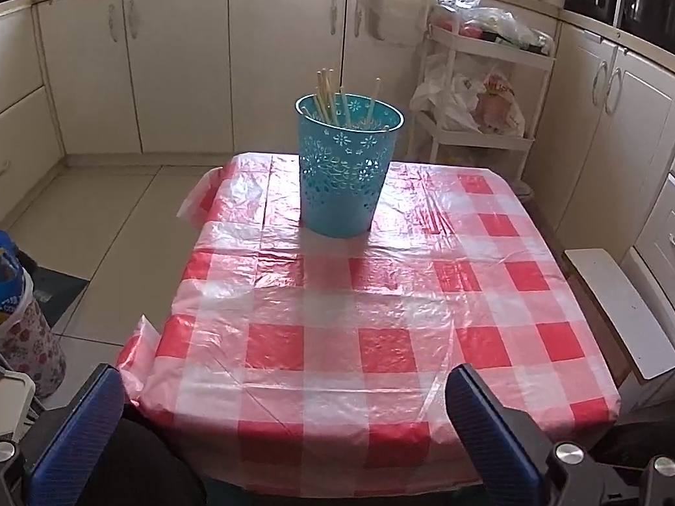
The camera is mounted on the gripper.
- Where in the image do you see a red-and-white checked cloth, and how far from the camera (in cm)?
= (369,327), 42.7 cm
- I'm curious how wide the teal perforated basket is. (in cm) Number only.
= 11.4
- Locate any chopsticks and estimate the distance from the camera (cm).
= (329,98), 50.6 cm
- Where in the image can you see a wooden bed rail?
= Can't see any wooden bed rail.
